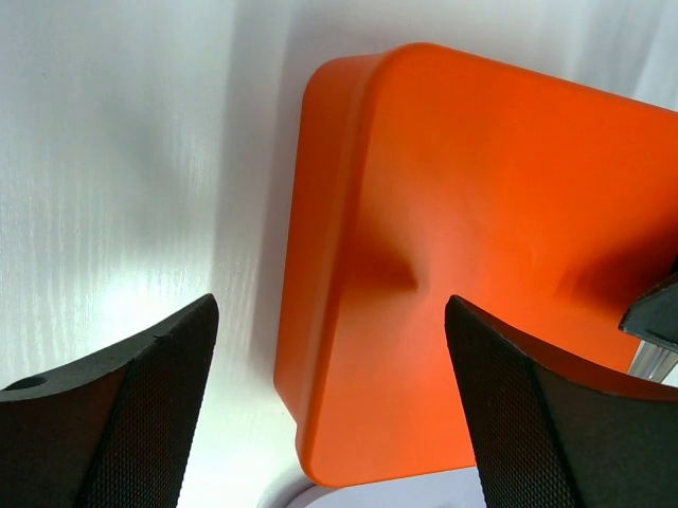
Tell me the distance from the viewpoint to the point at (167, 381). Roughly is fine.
approximately 10 cm
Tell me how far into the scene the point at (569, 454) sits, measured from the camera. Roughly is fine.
approximately 7 cm
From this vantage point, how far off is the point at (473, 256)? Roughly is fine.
approximately 17 cm
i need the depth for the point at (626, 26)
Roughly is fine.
approximately 27 cm
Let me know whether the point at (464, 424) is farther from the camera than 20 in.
nope
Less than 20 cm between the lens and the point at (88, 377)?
yep
